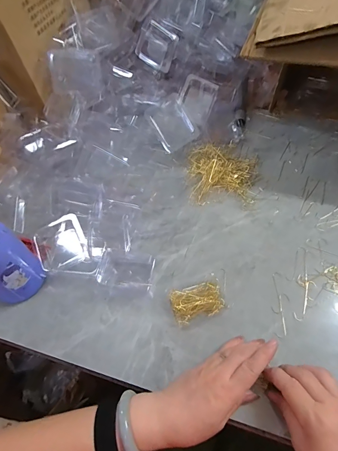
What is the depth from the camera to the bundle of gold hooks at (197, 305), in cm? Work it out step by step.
Edges: (171, 309), (221, 293)
True size across the view ≈ 7.4 cm
Size in the image = √((221 - 171)² + (309 - 293)²) = 52 px
Focal length ≈ 300 px
Depth = focal length × true size / size in the image = 300 × 7.4 / 52 = 42.7 cm
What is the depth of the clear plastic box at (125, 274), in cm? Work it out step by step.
Edges: (97, 268), (152, 277)
True size across the view ≈ 8.4 cm
Size in the image = √((152 - 97)² + (277 - 268)²) = 56 px
Depth = focal length × true size / size in the image = 300 × 8.4 / 56 = 45.0 cm
